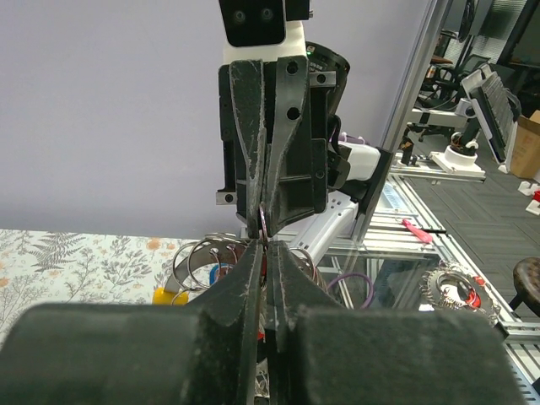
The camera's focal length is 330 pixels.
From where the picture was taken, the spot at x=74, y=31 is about 57 centimetres away.
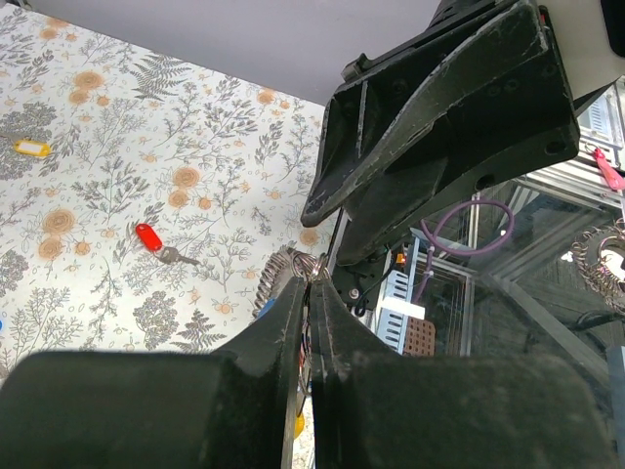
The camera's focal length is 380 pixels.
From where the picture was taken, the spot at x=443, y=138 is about 20 centimetres away.
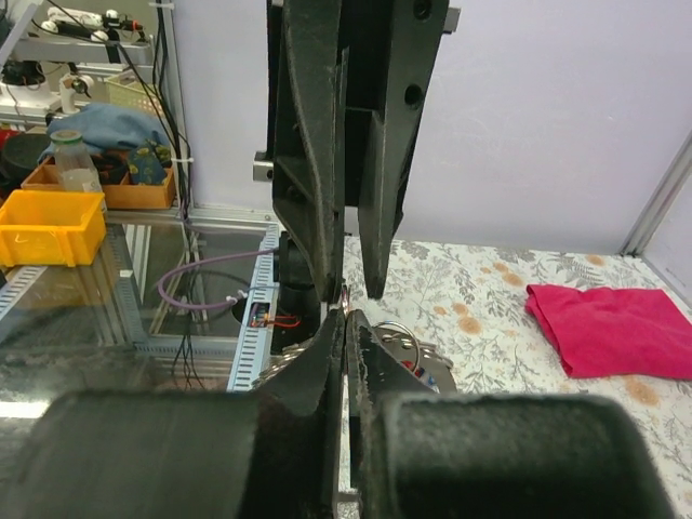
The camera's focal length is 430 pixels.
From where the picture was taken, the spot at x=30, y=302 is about 63 centimetres away.
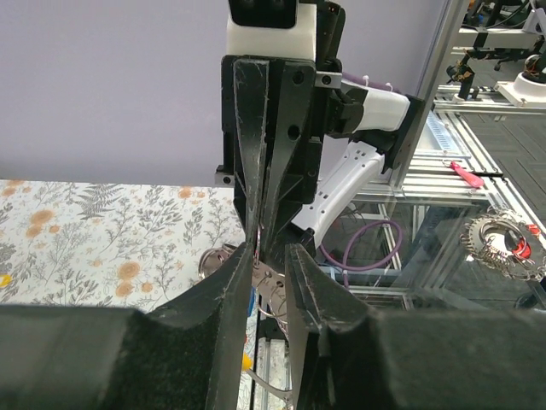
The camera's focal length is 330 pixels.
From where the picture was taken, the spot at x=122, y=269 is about 61 centimetres away.
